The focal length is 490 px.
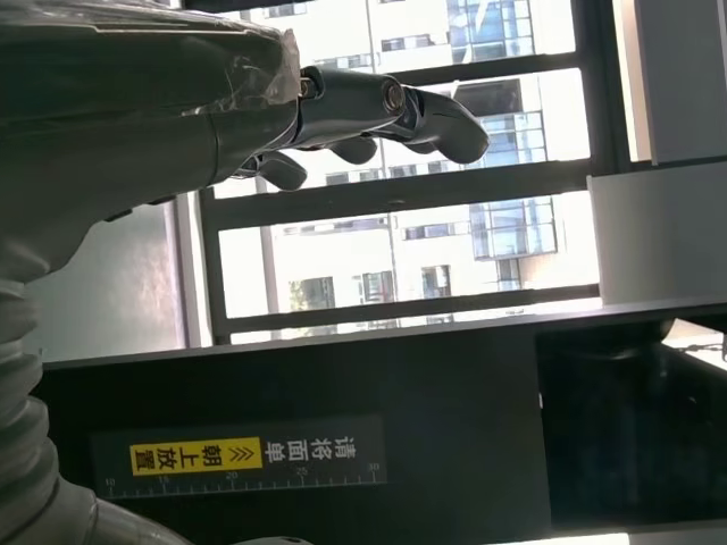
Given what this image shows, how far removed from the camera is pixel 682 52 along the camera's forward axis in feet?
5.739

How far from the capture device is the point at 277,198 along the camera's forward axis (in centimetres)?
202.9

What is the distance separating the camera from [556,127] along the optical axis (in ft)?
6.297

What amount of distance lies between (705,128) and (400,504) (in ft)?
6.572

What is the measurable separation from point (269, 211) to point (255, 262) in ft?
0.731

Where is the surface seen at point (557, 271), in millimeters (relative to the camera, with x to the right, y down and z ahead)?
(762, -1, 1922)

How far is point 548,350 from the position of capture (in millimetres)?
281

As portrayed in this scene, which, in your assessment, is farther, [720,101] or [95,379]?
[720,101]

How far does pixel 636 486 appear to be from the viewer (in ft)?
0.909

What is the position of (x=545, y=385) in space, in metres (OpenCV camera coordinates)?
(0.105, 0.065, 0.281)

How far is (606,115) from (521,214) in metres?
0.483

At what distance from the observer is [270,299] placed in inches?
80.33

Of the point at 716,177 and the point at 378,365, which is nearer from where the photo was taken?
the point at 378,365

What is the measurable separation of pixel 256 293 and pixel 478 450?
1831 millimetres

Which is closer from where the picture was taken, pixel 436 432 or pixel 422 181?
pixel 436 432

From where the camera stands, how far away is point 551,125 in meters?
1.923

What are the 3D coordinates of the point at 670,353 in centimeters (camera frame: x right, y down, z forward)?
(17.5, 4.6, 27.6)

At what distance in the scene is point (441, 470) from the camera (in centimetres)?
28.5

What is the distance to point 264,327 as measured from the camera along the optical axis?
197.5cm

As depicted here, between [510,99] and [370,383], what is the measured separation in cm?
191.1

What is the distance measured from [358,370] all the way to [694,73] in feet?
6.674
